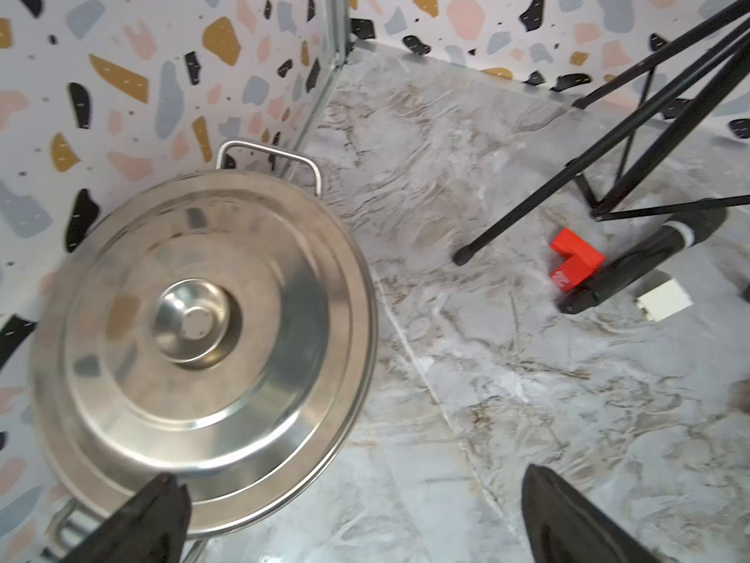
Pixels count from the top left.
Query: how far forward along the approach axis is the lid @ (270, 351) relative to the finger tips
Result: 148 mm.
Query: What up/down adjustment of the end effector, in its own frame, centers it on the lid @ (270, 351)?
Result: Down 69 mm.
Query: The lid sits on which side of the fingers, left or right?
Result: Left.
